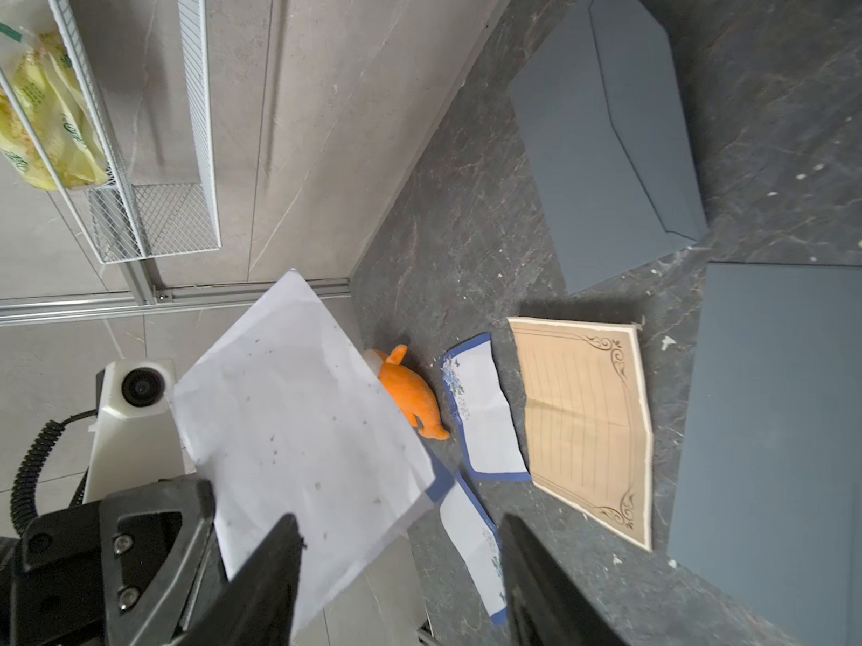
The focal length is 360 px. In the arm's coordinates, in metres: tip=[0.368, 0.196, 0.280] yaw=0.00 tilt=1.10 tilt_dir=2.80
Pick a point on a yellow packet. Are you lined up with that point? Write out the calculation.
Yellow packet: pixel (29, 104)
Where the gripper would land if lowered straight down: (791, 380)
Offset right in the picture ≈ -0.308 m
Offset up in the picture ≈ 0.171 m
Picture right, in the arm's axes = (cos(yaw), sin(yaw)) = (cos(0.00), sin(0.00)) = (1.000, 0.000)
Picture up, in the arm's axes = (-sin(yaw), cos(yaw)) = (0.000, 1.000)
Move = offset right × picture right + offset up × picture up = -0.308 × (1.000, 0.000) + 0.171 × (0.000, 1.000) = (-0.308, 0.171) m
New position = tip + move = (0.368, 0.196) + (-0.308, 0.171) = (0.060, 0.367) m
Length of the move = √((-0.308)² + 0.171²) = 0.352 m
Lined up (within 0.02 m)? 0.352 ≥ 0.02, so no
